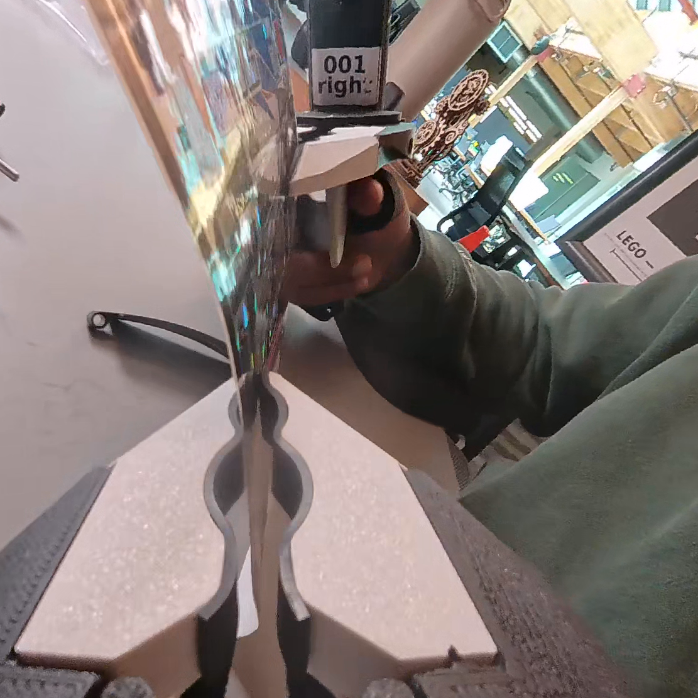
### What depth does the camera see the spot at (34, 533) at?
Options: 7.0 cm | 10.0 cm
7.0 cm

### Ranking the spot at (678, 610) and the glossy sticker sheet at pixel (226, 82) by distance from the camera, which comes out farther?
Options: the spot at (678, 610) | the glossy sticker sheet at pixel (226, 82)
the spot at (678, 610)

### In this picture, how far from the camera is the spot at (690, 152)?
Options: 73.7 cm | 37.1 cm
73.7 cm

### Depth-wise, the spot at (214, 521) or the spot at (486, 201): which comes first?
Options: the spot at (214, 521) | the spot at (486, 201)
the spot at (214, 521)

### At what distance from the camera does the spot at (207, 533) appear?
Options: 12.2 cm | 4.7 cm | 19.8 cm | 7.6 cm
7.6 cm

